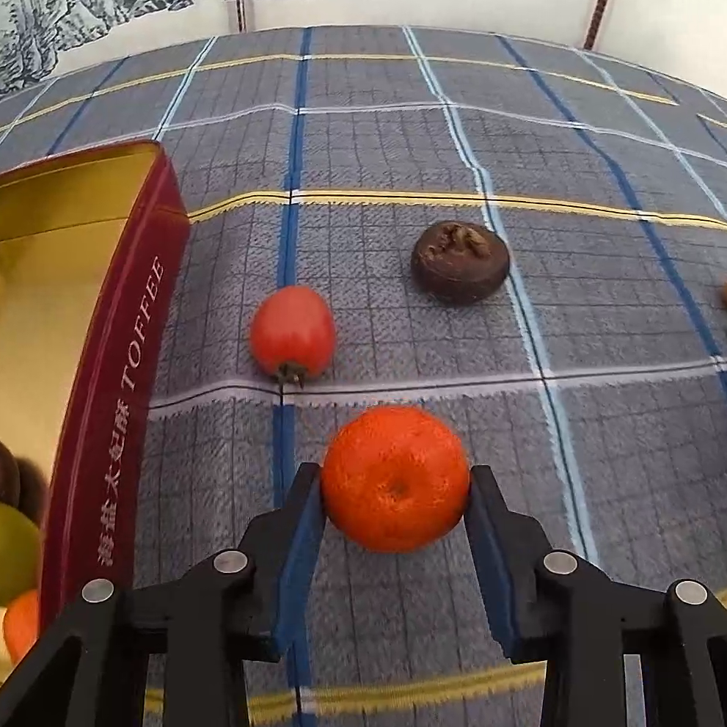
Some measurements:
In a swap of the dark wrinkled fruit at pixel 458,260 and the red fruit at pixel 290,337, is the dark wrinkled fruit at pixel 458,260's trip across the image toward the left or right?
left
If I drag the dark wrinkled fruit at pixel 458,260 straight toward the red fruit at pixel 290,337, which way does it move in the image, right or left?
left
